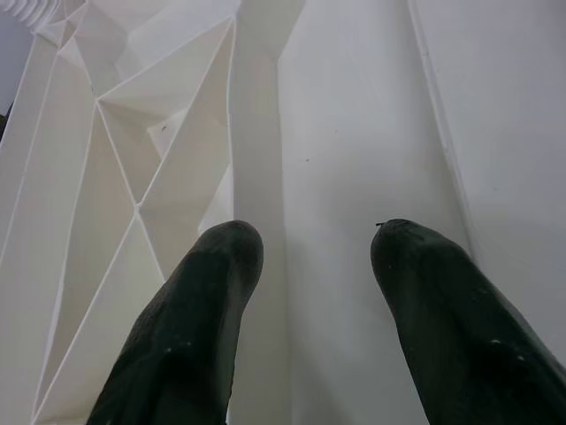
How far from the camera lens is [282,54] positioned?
0.188 metres

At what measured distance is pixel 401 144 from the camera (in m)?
0.132

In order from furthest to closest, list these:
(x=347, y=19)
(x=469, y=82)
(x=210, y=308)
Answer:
(x=347, y=19)
(x=469, y=82)
(x=210, y=308)

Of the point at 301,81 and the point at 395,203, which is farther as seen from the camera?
the point at 301,81

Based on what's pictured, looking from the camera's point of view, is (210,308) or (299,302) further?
(299,302)

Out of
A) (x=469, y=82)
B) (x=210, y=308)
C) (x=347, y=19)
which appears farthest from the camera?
(x=347, y=19)

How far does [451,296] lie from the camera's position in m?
0.064

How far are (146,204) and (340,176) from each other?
83mm

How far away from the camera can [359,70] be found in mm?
156

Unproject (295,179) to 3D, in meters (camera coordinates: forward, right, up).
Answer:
(0.161, 0.003, 0.015)

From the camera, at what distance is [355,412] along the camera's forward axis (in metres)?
0.109

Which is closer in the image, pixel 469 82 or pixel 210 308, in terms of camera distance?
pixel 210 308

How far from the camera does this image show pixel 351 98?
0.154m

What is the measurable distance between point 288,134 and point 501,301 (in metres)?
0.128

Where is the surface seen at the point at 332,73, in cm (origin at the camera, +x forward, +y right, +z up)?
(16.3, 2.0, 6.3)

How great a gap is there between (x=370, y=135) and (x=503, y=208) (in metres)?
0.060

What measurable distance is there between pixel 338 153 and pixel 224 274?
0.305 ft

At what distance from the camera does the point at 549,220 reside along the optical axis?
0.307 ft

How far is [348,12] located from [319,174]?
0.270ft

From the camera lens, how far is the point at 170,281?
70mm

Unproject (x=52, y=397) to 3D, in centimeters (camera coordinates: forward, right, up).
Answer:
(13.6, -9.2, -7.2)

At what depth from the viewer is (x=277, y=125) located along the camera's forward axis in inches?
6.86

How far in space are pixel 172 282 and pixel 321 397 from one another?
7.8 cm
